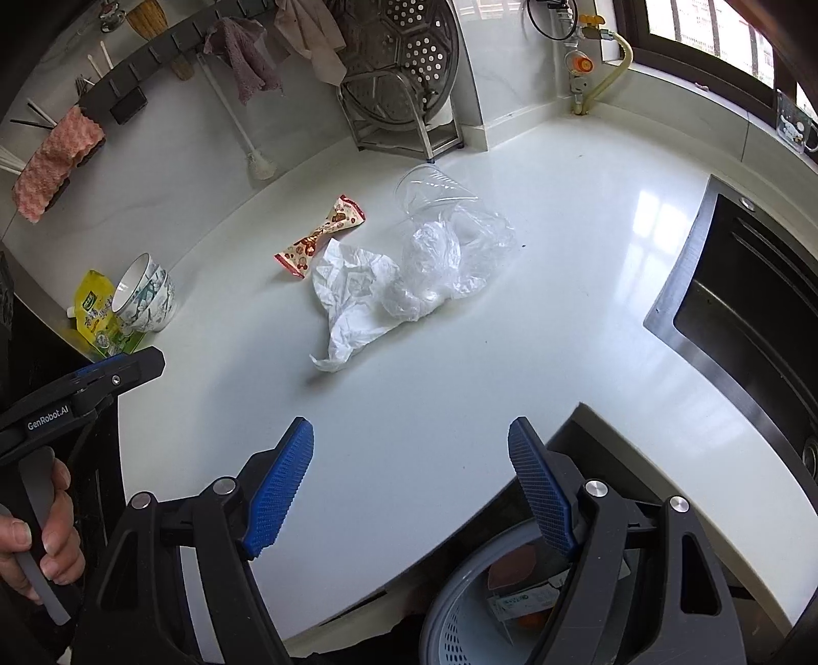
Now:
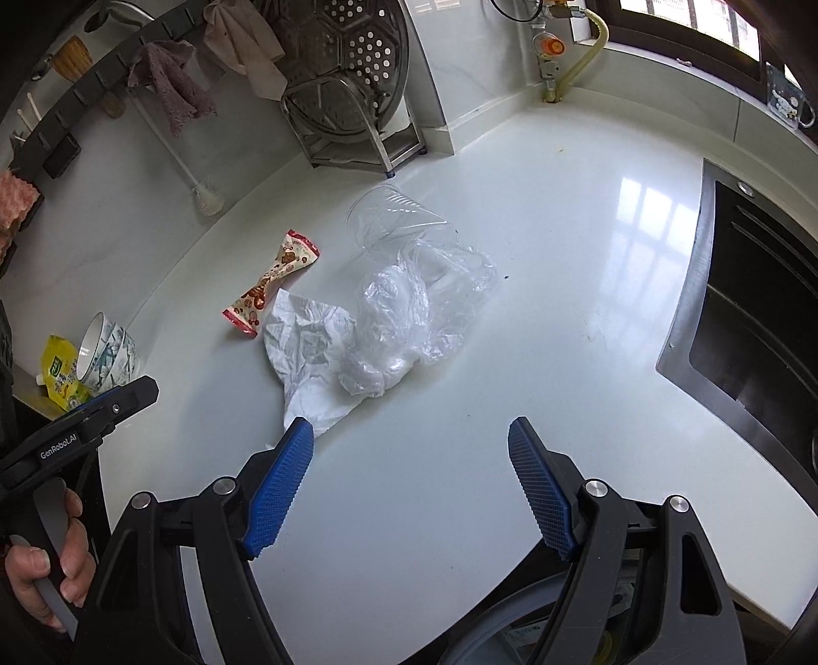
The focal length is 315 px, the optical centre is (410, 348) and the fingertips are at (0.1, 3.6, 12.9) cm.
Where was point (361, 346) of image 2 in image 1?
[404, 278]
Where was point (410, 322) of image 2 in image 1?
[445, 264]
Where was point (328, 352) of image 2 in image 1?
[373, 286]
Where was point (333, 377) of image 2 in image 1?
[375, 305]
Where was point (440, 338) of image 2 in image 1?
[468, 279]
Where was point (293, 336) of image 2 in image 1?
[341, 276]
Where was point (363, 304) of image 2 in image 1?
[411, 244]
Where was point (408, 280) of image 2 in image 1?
[446, 234]
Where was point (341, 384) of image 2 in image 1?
[383, 308]
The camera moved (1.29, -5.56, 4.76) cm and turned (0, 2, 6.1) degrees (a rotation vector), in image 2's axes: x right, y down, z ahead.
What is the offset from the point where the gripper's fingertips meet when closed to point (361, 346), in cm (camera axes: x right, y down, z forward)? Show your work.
Same point in image 1: (404, 278)
Lens distortion: small
Without the rotation = (404, 278) rotated by (0, -2, -6.1) degrees = (386, 280)
Shift in y = 280 − 346 = -66 px
Pixels from centre = 280 − 348 = -68 px
Depth = (focal length × move down − pixels from centre × move ahead) ÷ shift = (315 × (-5.56) − (-68) × 4.76) ÷ (-66) = (-1751.4 − (-323.68)) ÷ (-66) = -1427.72 ÷ (-66) = 21.6 cm
Right of the camera = (x − centre x) × depth ÷ focal length = (361 − 410) × 21.6 ÷ 315 = -3.4 cm
Down from the camera = (y − centre y) × depth ÷ focal length = (346 − 348) × 21.6 ÷ 315 = -0.1 cm
From the fingertips = (right, down, depth) − fingertips = (-3.4, -0.1, 21.6) − (0.1, 3.6, 12.9) = (-3.5, -3.7, 8.7) cm
Would closing now pinch that exact spot? no
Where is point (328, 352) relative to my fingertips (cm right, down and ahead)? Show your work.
Same point in image 1: (373, 286)
Lens distortion: small
Without the rotation = (373, 286) rotated by (0, -2, -6.1) degrees = (355, 291)
Shift in y = 291 − 352 = -61 px
Pixels from centre = 291 − 348 = -57 px
Depth = (focal length × move down − pixels from centre × move ahead) ÷ shift = (315 × (-5.56) − (-57) × 4.76) ÷ (-61) = (-1751.4 − (-271.32)) ÷ (-61) = -1480.08 ÷ (-61) = 24.3 cm
Right of the camera ≈ -6.5 cm
Down from the camera ≈ 0.3 cm
From the fingertips = (right, down, depth) − fingertips = (-6.5, 0.3, 24.3) − (0.1, 3.6, 12.9) = (-6.6, -3.3, 11.4) cm
Would closing now pinch that exact spot? no
